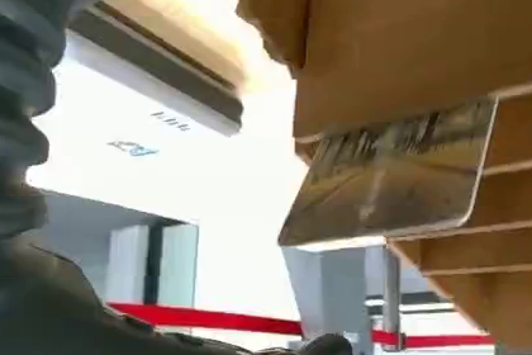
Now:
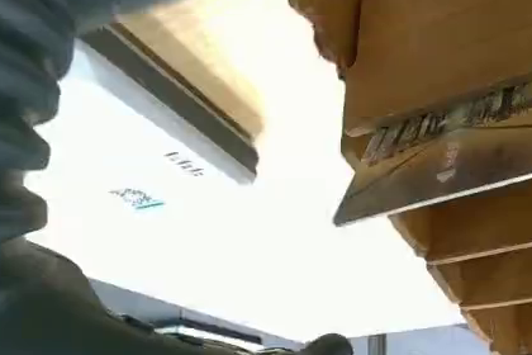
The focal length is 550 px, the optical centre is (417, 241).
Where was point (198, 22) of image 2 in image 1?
out of view
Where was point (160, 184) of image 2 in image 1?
[150, 137]
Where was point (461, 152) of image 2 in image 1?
[383, 186]
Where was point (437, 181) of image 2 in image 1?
[360, 217]
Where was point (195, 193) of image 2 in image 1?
[186, 144]
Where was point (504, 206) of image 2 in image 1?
hidden
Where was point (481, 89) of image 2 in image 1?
[411, 112]
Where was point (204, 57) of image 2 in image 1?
[180, 22]
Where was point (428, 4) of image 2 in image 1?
[371, 13]
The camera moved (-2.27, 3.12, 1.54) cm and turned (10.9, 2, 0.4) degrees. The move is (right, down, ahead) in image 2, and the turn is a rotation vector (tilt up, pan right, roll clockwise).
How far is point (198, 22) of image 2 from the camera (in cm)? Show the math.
In image 1: out of view, so can't triangulate
Estimated depth ≈ 22.5 cm
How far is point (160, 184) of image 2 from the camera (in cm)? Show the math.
In image 1: (150, 137)
Lens distortion: small
With the camera's turn undone = (150, 137) rotated by (-10.9, -2, -0.4) degrees = (130, 244)
Parallax in y = 244 − 184 = 60 px
Pixels from centre = 244 − 241 = 3 px
Depth = (focal length × move down − pixels from centre × move ahead) ÷ parallax = (550 × 3.12 − 3 × 1.54) ÷ 60 = (1716 − 4.62) ÷ 60 = 1711.38 ÷ 60 = 28.5 cm
